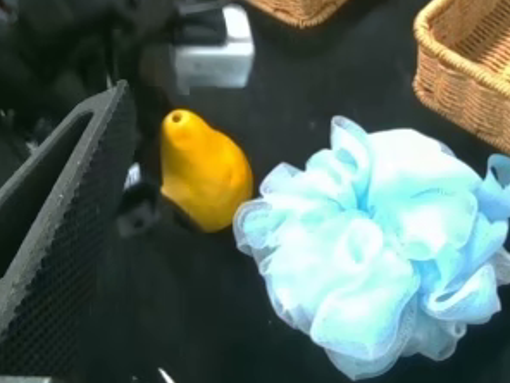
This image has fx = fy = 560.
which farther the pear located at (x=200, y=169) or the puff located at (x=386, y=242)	The pear.
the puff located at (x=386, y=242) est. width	124 millimetres.
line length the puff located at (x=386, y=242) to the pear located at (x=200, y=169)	140 millimetres.
